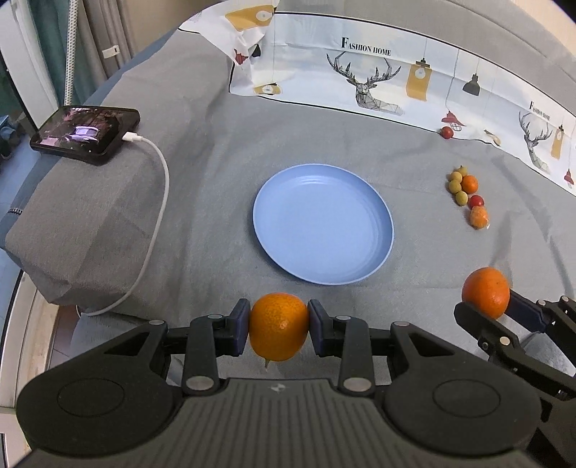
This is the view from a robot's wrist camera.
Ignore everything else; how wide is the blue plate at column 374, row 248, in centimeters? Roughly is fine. 20 centimeters.
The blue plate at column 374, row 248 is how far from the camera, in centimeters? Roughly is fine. 35 centimeters.
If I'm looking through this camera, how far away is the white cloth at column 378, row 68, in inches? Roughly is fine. 21 inches.
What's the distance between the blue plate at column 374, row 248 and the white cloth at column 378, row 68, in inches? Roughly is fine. 20 inches.
